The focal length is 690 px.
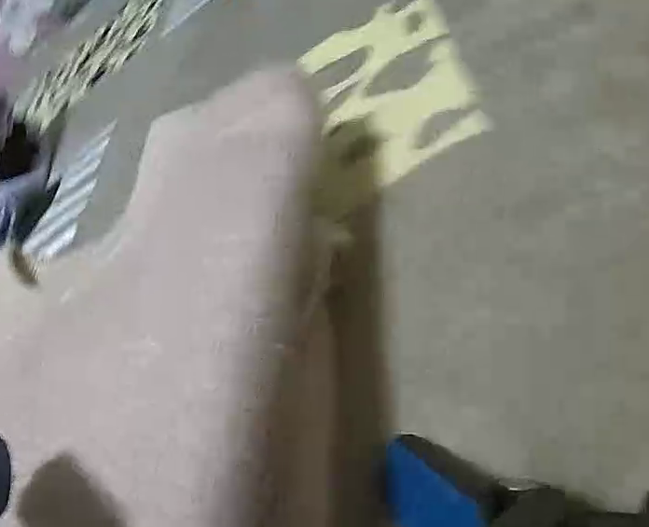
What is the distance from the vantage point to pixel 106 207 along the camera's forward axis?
0.347 meters

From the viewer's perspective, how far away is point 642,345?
12.3cm

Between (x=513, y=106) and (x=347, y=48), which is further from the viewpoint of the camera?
(x=347, y=48)

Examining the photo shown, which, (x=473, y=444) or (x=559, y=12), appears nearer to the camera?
(x=473, y=444)

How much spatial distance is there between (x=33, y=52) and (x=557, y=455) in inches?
51.26

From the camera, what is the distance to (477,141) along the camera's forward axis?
195 millimetres

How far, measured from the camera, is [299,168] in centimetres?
16.5

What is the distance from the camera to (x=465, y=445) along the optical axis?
13.4cm

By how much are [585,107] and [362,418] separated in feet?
0.330

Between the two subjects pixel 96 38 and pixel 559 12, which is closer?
pixel 559 12

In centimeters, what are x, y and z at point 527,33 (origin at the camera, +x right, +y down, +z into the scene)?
(6.9, -7.5, 21.5)

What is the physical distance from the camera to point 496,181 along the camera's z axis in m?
0.180

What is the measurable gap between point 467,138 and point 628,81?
0.051 m

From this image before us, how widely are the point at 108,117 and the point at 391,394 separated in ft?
1.241

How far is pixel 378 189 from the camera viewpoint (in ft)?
0.691

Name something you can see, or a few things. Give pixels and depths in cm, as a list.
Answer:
- bed (626, 232): 14.2 cm

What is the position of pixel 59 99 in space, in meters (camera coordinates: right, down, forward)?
(-0.273, -0.175, 0.678)

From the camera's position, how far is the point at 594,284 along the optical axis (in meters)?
0.140
